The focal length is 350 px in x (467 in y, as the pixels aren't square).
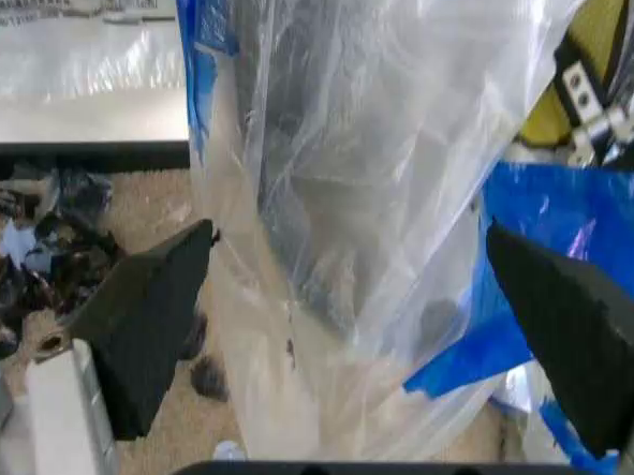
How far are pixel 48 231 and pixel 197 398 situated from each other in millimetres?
248

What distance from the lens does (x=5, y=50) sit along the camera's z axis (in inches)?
10.49

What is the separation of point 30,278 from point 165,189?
0.185 metres

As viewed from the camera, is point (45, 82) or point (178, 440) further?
point (178, 440)

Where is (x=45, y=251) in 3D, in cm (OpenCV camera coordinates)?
(-33.8, 1.3, 43.0)

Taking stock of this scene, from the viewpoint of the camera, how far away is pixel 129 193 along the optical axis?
501mm

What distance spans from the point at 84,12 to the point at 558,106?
364mm

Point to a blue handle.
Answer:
(600, 222)

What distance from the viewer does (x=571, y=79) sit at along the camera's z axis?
0.226 meters

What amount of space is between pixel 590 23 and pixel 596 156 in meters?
0.069

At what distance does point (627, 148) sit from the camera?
0.187 metres

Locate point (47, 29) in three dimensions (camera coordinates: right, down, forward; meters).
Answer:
(-0.214, -0.124, 0.273)

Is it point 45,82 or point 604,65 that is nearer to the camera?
point 604,65

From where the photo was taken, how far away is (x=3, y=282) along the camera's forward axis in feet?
1.312

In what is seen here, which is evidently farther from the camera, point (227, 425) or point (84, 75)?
point (227, 425)

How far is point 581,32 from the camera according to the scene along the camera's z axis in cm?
22.6

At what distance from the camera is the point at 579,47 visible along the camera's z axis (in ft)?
0.742

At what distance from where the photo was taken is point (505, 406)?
2.321ft
